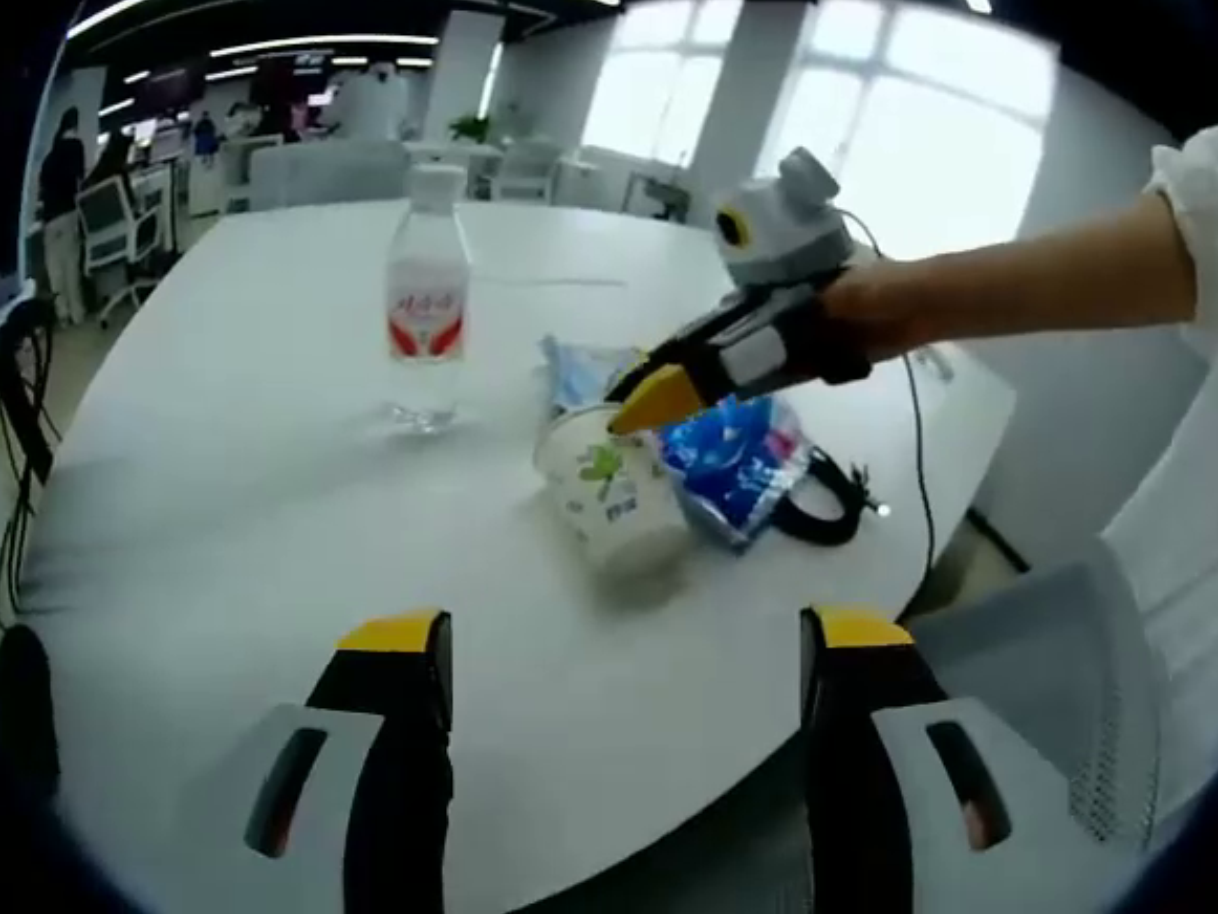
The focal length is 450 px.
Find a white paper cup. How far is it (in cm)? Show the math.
Location: (606, 481)
Endpoints: (565, 517), (662, 463)
Span in pixels = √((662 − 565)² + (517 − 463)²) = 111 px
Actual span ≈ 6.0 cm
Distance from the camera = focal length × actual span ÷ span in pixels = 450 × 6.0 ÷ 111 = 24.3 cm
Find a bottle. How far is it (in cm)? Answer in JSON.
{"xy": [430, 256], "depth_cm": 22.4}
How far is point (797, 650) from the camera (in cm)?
22.3
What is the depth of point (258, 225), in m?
0.613
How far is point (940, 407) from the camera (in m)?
0.670
